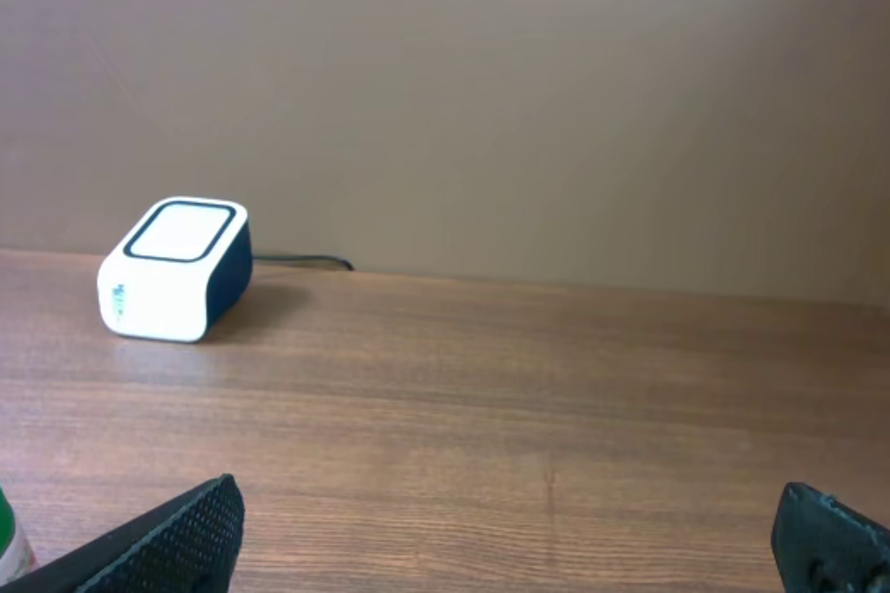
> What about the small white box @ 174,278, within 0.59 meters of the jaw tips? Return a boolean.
True
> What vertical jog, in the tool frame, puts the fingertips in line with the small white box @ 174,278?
Down 0.093 meters
